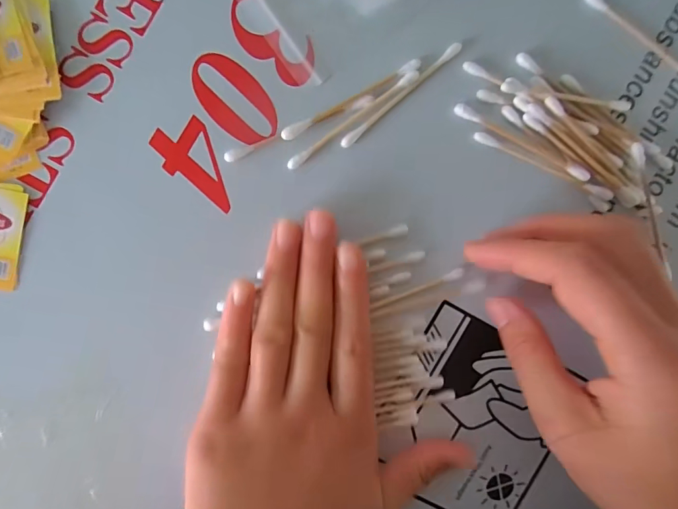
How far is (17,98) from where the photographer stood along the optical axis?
6.76 inches

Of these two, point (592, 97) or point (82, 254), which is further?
point (592, 97)

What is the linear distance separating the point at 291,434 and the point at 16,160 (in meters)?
0.162

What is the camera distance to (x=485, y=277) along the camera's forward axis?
0.204 metres

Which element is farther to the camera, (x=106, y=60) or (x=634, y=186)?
(x=634, y=186)

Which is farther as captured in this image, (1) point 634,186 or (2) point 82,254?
(1) point 634,186

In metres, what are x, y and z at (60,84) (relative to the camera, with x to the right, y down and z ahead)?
(-0.116, -0.071, 0.175)

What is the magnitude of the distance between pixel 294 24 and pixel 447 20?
0.070 metres

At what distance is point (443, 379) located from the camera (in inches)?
8.12

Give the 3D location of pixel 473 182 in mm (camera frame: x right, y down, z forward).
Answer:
(64, -34, 204)

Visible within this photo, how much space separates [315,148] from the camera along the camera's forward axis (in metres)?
0.191

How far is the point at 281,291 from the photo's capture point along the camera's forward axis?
18.2 cm

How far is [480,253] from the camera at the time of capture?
0.179 metres

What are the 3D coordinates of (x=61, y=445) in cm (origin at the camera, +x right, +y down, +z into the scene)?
(-12.5, 8.6, 18.9)

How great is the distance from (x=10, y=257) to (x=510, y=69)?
23.9 centimetres

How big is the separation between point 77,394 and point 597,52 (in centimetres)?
29.2

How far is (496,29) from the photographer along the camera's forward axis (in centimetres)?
19.9

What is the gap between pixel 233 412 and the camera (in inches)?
6.85

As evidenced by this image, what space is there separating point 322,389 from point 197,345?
0.059 metres

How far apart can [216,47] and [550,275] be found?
0.168 m

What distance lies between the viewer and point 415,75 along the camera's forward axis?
7.64 inches
